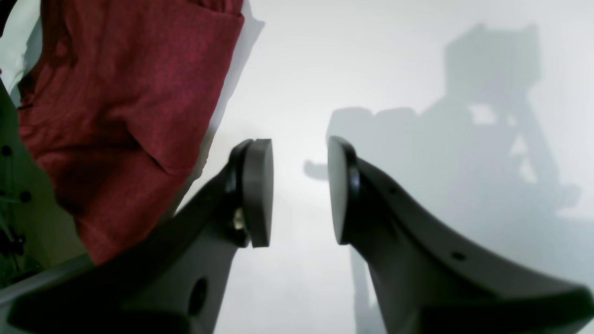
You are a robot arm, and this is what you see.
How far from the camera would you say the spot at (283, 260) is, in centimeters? The depth is 19.5 cm.
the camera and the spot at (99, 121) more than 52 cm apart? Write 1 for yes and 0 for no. 0
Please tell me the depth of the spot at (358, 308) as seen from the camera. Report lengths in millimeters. 182 mm, roughly.
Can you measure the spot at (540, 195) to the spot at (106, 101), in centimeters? That's roughly 31.8 cm.
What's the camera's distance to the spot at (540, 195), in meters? The depth is 0.139 m.
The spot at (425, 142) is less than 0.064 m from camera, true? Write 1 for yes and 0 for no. 0
